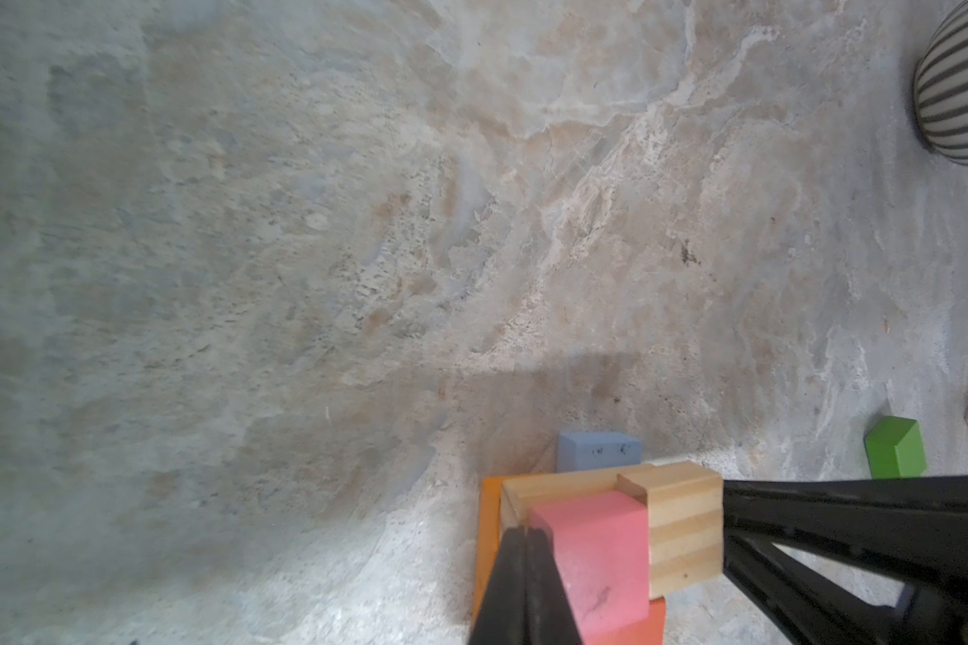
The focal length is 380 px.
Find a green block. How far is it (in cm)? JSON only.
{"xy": [894, 454], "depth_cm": 21.9}
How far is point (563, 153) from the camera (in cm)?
14.7
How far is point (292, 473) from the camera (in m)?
0.110
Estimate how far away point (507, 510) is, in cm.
11.3
